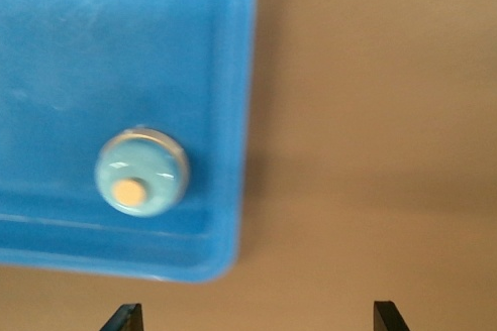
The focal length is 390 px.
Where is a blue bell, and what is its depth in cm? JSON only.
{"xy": [142, 172], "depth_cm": 26.5}
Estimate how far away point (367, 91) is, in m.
0.279
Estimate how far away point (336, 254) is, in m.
0.335
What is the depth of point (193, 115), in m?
0.285
